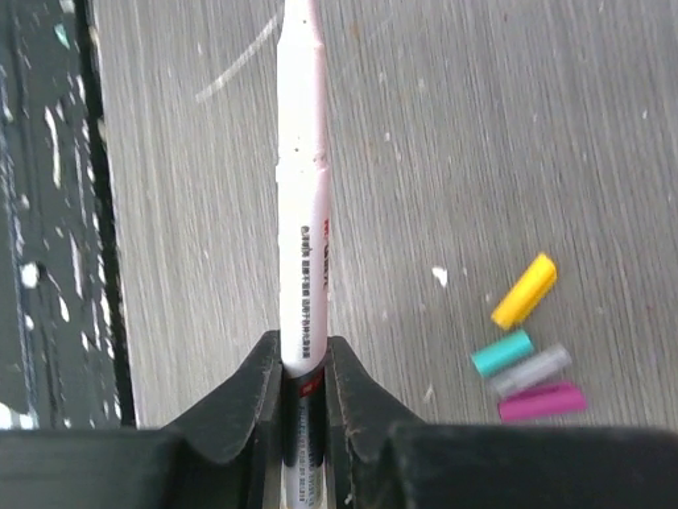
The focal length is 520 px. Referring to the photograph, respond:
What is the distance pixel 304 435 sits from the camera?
0.12 m

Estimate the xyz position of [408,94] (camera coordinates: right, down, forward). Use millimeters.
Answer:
(38, -89, 295)

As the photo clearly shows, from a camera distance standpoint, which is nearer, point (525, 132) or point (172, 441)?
point (172, 441)

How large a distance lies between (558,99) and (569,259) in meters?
0.09

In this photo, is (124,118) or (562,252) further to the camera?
(124,118)

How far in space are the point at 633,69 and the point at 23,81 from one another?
1.194 feet

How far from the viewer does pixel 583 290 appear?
27.3cm

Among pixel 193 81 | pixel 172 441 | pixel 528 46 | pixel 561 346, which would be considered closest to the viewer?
pixel 172 441

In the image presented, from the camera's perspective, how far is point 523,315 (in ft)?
0.89

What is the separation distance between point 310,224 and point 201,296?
0.22 m

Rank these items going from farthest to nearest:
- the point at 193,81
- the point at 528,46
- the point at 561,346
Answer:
the point at 193,81
the point at 528,46
the point at 561,346

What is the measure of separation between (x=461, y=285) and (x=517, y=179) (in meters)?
0.06

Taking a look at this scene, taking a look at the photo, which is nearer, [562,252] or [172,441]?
[172,441]

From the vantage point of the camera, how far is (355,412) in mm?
87

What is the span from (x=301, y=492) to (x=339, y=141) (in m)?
0.22

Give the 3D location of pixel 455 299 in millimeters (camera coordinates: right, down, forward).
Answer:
(63, 25, 283)

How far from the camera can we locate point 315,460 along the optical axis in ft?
0.38

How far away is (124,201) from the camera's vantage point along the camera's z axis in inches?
12.49

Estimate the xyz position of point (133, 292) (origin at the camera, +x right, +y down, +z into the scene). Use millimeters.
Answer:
(-126, 23, 312)

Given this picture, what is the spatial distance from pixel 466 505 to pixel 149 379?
307 mm

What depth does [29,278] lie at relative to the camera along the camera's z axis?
0.32m

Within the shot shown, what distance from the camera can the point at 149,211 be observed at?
0.31 metres

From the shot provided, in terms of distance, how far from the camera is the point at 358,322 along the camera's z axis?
11.40 inches
